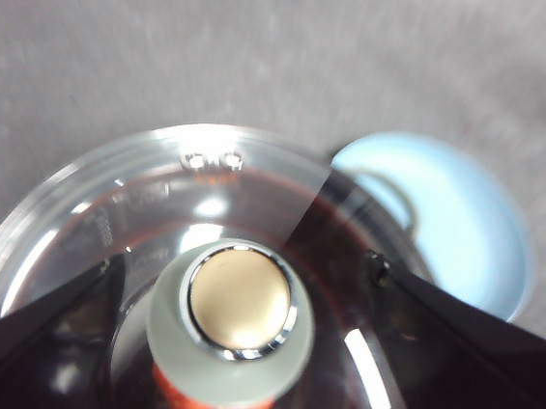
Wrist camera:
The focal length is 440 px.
Hey, how wide's the knob?
[1] 2.1 centimetres [2] 3.9 centimetres
Answer: [2]
What is the distance between the camera and the knob?
[1] 16.9 centimetres [2] 11.1 centimetres
Answer: [1]
